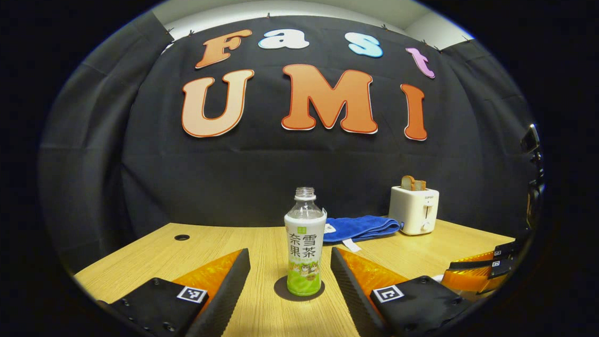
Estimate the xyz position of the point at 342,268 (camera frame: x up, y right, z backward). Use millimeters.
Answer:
(-86, 35, -106)

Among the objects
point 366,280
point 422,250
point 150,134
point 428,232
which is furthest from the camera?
point 150,134

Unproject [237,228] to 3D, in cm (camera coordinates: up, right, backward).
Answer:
(-25.4, -23.4, -57.3)

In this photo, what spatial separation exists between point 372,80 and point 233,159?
68.6 centimetres

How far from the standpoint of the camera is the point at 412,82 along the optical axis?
59.9 cm

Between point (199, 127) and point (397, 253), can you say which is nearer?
point (397, 253)

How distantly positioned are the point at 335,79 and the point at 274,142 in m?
0.388

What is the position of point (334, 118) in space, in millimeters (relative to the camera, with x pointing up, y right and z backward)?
(207, 129, -584)

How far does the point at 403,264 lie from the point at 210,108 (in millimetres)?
841

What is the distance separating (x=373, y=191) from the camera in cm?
63.2

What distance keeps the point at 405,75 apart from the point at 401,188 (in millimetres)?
632

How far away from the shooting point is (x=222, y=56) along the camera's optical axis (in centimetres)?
57.4

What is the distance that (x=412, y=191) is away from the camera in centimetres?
47.1

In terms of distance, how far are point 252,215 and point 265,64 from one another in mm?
696

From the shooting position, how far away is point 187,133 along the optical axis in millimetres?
548

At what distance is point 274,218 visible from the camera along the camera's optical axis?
0.596 metres

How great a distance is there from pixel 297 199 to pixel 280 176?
356 millimetres

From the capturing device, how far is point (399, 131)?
24.87 inches

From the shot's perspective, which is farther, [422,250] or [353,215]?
[353,215]

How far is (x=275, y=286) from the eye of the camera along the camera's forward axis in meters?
0.245

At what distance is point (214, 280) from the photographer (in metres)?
0.080

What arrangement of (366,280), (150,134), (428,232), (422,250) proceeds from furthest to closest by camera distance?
(150,134) > (428,232) > (422,250) > (366,280)

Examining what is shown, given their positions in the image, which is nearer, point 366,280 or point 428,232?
point 366,280
